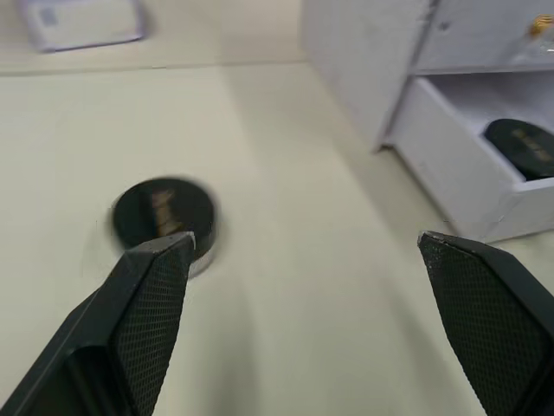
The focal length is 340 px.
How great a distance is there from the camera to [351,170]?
0.246 meters

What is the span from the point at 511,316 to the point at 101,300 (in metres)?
0.077

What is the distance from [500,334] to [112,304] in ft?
0.246

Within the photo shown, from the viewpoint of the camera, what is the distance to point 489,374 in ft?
0.229

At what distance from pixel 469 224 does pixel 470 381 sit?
0.137 meters

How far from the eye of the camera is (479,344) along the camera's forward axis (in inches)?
2.87

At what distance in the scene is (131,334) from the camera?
6.2 cm

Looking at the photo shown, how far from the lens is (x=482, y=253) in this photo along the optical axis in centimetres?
7.6

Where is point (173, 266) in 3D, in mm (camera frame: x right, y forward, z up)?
(-26, 85, -15)

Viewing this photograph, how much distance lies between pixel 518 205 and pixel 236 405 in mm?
166

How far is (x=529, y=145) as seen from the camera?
200 millimetres

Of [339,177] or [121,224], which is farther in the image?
[339,177]

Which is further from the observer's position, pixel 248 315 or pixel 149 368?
pixel 248 315

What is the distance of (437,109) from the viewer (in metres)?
0.199

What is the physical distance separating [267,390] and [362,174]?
0.511 feet

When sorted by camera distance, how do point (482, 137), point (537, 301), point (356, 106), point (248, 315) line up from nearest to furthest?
point (537, 301) < point (248, 315) < point (482, 137) < point (356, 106)

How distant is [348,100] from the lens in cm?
27.9

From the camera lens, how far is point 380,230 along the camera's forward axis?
0.206 metres

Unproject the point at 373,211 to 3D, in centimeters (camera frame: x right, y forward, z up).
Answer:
(6.1, 21.8, -0.4)

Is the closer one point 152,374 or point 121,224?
point 152,374

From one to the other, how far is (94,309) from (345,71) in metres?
0.261

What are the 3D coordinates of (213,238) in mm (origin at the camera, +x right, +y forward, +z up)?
(-33, 172, -17)

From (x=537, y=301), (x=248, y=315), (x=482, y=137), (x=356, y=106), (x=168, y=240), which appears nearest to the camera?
(x=537, y=301)
